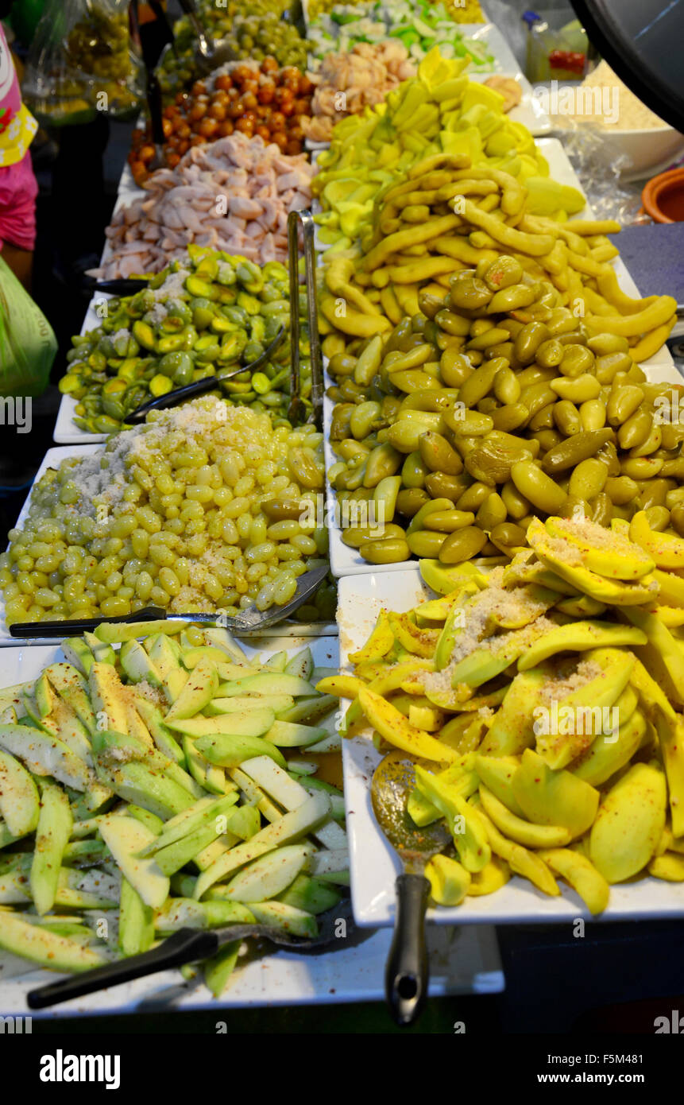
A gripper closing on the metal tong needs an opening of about 2.4 centimetres.
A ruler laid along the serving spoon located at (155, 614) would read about 24.5 centimetres.
